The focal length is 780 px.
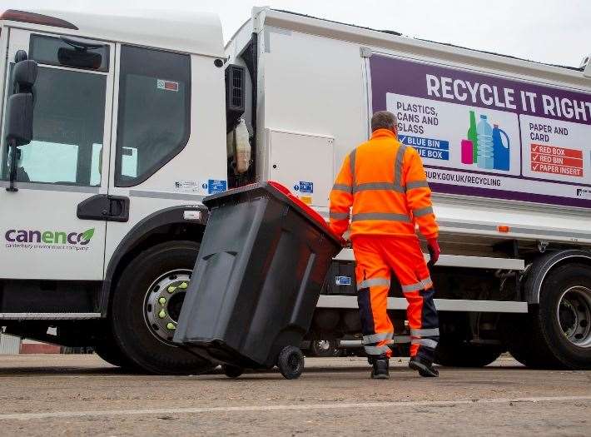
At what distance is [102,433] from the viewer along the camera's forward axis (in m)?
2.29

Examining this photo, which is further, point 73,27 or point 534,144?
point 534,144

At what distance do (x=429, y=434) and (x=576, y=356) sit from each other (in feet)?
15.6

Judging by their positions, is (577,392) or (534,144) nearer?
(577,392)

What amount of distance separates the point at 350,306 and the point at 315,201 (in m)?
0.80

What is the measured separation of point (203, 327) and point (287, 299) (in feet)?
1.68

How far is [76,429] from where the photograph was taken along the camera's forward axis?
2.34 metres

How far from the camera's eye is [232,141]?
5602 millimetres

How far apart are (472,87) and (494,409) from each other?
426 centimetres

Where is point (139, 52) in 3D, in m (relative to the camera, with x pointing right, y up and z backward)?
(-1.07, 1.15, -5.39)

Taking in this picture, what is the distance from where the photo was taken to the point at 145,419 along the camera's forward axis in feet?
8.48

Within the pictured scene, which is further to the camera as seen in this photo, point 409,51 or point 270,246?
point 409,51

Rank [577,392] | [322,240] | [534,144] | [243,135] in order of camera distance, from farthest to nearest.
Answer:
[534,144] > [243,135] > [322,240] > [577,392]

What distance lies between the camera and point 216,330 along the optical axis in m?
4.27

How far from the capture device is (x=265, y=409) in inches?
112

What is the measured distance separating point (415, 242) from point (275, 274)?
0.99 metres

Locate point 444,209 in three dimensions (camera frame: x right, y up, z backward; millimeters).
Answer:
(1194, 73, -6266)

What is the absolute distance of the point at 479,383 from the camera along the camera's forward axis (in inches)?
174

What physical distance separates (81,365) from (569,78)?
6.09 meters

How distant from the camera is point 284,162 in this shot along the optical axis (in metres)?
5.63

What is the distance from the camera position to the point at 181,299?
5.23 meters

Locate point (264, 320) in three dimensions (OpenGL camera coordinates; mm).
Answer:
(-175, -573, -4387)

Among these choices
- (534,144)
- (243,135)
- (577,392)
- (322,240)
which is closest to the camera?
(577,392)
